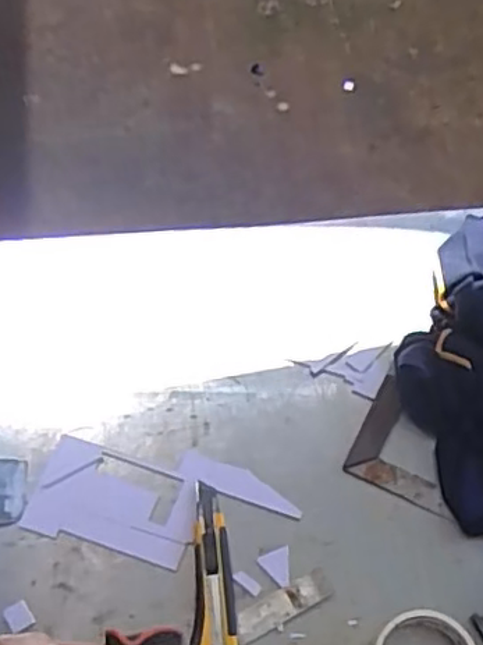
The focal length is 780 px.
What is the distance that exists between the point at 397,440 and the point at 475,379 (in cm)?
9.5

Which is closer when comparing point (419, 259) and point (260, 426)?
point (260, 426)

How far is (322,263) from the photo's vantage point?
92.4 cm

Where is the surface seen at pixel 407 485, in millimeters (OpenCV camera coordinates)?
(158, 156, 730)

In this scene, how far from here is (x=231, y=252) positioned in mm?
916

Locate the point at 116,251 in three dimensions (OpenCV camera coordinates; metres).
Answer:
(-0.143, -0.079, 0.910)

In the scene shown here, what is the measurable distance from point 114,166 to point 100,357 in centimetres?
111.7

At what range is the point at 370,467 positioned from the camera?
0.73m

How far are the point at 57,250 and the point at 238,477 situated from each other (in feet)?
1.15

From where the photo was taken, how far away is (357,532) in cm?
70.7

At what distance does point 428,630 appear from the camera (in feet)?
2.16

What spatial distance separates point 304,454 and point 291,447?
0.01 meters

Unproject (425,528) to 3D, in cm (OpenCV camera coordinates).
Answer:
(17.2, 19.3, 71.2)

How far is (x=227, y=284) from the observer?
3.075 feet

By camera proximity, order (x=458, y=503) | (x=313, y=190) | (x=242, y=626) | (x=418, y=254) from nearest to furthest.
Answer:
(x=242, y=626) → (x=458, y=503) → (x=418, y=254) → (x=313, y=190)

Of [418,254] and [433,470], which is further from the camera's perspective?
[418,254]

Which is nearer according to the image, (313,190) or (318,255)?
(318,255)

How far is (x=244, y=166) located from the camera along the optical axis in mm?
1972

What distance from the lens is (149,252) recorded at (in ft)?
2.99

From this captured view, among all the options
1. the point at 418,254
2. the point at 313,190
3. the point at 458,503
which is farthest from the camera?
the point at 313,190

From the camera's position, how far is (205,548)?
68.9 centimetres

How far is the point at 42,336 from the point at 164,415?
10.20 inches

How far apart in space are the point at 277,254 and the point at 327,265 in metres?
0.06
